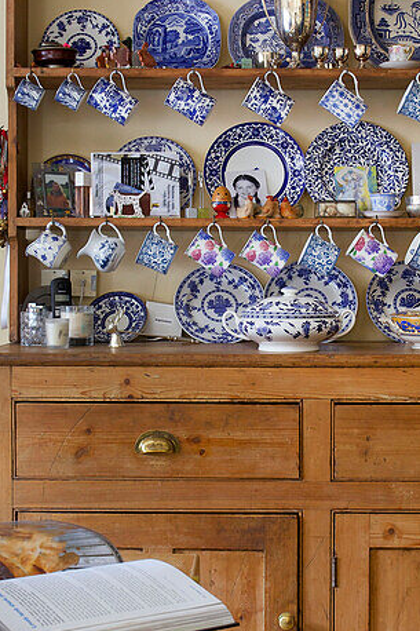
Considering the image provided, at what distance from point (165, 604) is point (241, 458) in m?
1.32

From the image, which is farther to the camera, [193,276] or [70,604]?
[193,276]

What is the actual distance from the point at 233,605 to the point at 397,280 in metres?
1.00

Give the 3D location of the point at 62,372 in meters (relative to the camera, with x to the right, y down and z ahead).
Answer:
(-0.32, 0.12, 2.48)

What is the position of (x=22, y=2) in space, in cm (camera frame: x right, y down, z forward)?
(-48, -80, 296)

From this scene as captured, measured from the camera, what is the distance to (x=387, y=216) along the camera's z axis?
2.82m

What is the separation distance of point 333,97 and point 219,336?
68 cm

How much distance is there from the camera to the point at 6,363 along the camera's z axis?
248 centimetres

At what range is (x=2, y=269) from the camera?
302cm

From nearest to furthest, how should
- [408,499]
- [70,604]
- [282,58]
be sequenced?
[70,604] < [408,499] < [282,58]

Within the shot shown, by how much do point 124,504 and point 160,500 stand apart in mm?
79

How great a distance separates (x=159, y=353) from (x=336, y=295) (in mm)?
630

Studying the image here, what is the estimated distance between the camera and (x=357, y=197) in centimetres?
298

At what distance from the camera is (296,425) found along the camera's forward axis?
2452mm

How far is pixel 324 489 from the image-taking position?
2446 mm

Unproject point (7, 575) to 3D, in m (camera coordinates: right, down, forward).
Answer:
(-0.23, 0.29, 1.28)

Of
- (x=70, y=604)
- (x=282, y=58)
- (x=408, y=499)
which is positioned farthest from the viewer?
(x=282, y=58)

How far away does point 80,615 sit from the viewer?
111cm

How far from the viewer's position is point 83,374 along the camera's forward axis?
8.12 feet

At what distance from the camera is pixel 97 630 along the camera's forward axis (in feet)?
3.57

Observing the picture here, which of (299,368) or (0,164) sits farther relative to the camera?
(0,164)

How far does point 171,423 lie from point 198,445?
8 cm

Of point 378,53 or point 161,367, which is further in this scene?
point 378,53
